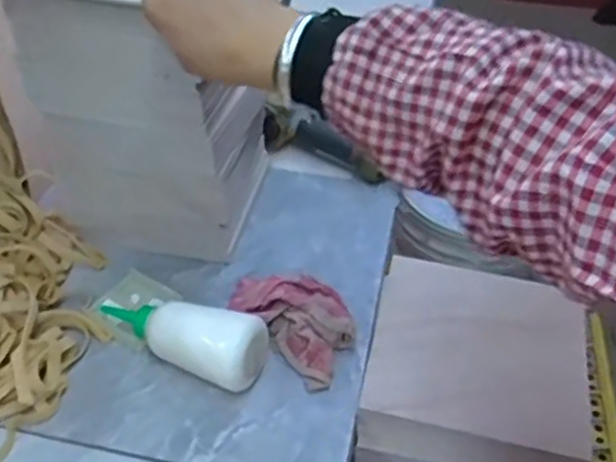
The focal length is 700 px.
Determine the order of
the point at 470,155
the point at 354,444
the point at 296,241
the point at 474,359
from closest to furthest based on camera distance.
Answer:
the point at 470,155, the point at 354,444, the point at 474,359, the point at 296,241

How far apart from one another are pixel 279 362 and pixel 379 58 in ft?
1.08

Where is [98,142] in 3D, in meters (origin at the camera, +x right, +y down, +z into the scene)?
(-0.196, -0.083, 0.652)

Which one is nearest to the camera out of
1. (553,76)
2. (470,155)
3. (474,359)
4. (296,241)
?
(553,76)

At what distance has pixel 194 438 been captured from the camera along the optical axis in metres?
0.57

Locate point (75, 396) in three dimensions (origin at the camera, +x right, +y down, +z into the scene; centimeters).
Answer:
(-20.1, 14.2, 59.8)

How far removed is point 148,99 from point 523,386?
1.351ft

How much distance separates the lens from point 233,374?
1.895ft

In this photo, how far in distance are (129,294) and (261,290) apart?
0.439 ft

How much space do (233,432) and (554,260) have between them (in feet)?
1.12

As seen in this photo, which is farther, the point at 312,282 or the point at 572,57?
the point at 312,282

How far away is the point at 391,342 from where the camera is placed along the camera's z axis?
25.39 inches

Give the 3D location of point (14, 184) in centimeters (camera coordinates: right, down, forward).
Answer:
(-29.4, -4.6, 69.3)

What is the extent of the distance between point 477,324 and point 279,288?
0.19 metres

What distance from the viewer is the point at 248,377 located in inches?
23.03

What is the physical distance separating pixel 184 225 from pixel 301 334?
6.72 inches

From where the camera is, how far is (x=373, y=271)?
725mm

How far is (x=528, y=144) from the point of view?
1.053 feet

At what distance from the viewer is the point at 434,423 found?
579mm

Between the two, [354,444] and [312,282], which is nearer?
[354,444]

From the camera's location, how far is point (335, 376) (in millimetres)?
623

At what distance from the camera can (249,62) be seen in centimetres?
44.1

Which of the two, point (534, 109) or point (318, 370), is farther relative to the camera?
point (318, 370)
